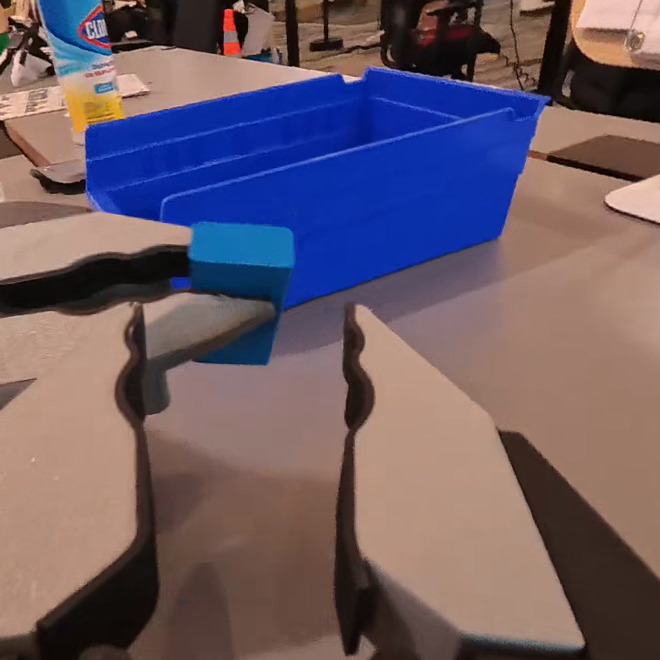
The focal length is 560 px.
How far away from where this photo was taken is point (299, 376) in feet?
1.078

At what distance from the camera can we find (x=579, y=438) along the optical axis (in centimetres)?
28.6

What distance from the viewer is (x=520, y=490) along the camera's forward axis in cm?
8.5

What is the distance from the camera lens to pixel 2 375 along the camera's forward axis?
15.4 cm

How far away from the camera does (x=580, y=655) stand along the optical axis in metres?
0.064

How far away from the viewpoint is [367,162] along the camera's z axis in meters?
0.354

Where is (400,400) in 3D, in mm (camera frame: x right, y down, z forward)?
(11, 13, 101)

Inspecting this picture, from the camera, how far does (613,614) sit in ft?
0.226

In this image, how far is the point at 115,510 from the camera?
72 mm

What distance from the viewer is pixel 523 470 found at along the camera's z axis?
3.51 inches
